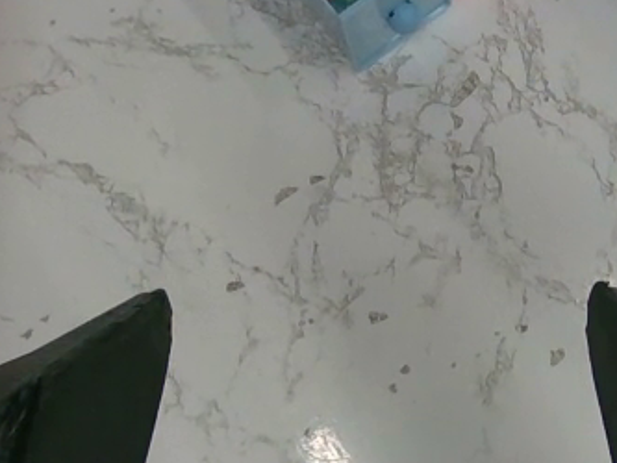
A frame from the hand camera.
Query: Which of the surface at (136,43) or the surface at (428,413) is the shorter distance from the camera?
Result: the surface at (428,413)
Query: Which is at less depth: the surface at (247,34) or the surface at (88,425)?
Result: the surface at (88,425)
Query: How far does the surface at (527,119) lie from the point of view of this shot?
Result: 429 millimetres
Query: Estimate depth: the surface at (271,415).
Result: 417 millimetres
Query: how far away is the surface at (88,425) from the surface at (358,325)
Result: 314 millimetres
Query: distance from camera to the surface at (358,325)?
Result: 420 millimetres
